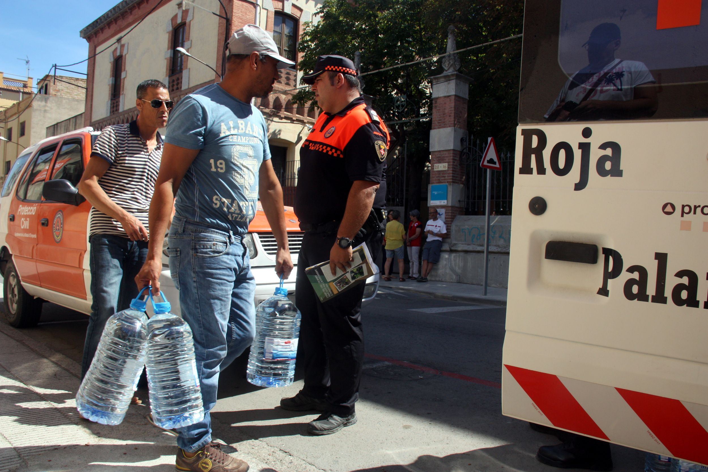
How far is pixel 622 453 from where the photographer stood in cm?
298

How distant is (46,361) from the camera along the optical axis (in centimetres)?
438

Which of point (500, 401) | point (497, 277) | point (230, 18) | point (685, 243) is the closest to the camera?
point (685, 243)

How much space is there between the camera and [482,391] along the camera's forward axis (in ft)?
13.5

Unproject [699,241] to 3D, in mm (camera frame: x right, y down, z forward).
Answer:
(1055, 18, 1675)

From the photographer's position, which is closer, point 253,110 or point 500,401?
point 253,110

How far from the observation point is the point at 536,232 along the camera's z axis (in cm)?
197

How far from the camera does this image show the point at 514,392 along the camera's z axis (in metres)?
2.05

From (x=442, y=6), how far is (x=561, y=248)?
13.6 meters

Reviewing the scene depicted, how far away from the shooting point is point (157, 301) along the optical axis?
3.01 meters

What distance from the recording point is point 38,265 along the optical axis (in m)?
5.01

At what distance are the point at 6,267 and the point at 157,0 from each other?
2101 centimetres

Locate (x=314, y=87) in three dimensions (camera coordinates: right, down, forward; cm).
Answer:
(-23, -88, 325)

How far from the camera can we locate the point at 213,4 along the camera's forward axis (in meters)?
20.3

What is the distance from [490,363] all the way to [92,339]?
131 inches

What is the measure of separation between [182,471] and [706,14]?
265 centimetres

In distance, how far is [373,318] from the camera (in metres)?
7.21

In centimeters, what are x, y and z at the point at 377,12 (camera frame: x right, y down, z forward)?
(73, -704, 1727)

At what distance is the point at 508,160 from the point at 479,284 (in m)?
2.95

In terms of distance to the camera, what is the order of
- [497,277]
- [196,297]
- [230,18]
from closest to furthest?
[196,297] → [497,277] → [230,18]

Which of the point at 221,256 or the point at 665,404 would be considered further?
the point at 221,256

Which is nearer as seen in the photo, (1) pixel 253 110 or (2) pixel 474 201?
(1) pixel 253 110

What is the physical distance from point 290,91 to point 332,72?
61.5ft
